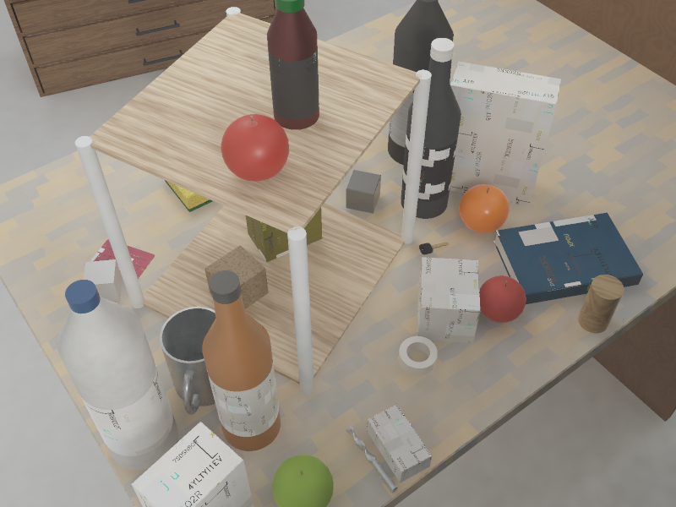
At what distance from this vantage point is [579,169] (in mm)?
1303

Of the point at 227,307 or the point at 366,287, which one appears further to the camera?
the point at 366,287

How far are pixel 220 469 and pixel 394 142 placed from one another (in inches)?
26.88

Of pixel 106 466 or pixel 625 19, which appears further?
pixel 106 466

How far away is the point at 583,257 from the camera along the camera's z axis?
1.148 meters

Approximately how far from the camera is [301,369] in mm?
986

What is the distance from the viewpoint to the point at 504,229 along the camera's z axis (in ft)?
3.884

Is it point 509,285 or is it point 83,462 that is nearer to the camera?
point 509,285

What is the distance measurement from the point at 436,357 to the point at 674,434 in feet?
3.803

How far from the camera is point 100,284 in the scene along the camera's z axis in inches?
43.19

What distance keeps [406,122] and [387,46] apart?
1.141ft

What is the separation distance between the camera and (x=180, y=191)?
122.9 centimetres

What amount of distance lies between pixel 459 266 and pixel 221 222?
38.8 centimetres

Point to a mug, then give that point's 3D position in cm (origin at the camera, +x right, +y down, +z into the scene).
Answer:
(188, 346), at (-20.3, 12.6, 104.6)

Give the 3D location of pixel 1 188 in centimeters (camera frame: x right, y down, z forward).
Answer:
(-55.7, -10.7, 127.9)

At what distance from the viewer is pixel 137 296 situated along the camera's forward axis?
43.35 inches

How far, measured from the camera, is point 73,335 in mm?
773

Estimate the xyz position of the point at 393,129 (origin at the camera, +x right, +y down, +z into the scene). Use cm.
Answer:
(9.1, -20.4, 127.5)
